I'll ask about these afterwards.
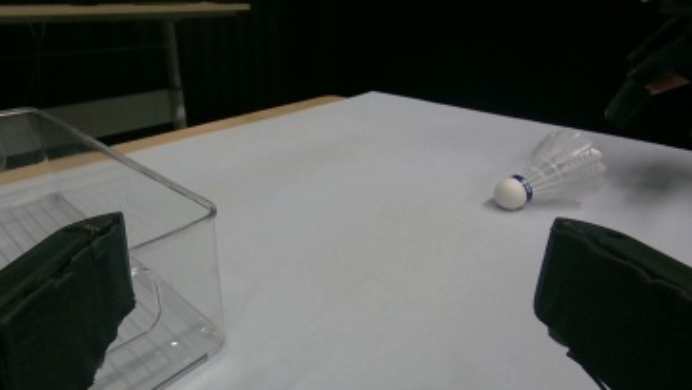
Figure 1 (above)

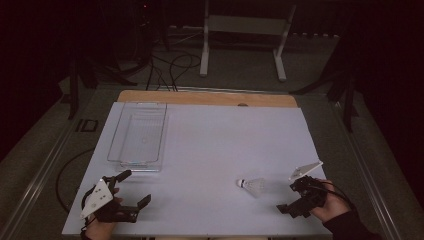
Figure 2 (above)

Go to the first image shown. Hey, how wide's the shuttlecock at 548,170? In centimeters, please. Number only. 4.9
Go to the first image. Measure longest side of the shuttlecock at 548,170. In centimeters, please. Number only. 7.8
